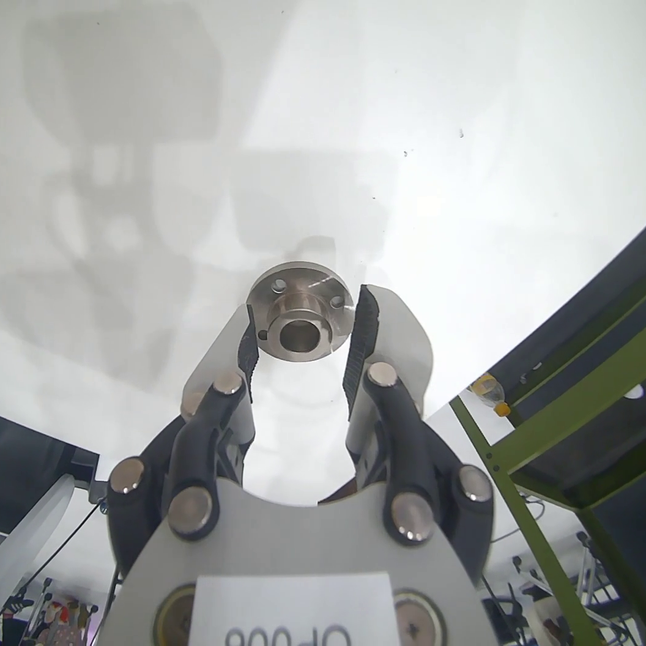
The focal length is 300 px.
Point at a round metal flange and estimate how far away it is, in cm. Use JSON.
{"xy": [300, 306], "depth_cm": 12.4}
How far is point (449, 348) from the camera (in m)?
0.167
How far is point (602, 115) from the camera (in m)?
0.107
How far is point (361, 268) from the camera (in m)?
0.140
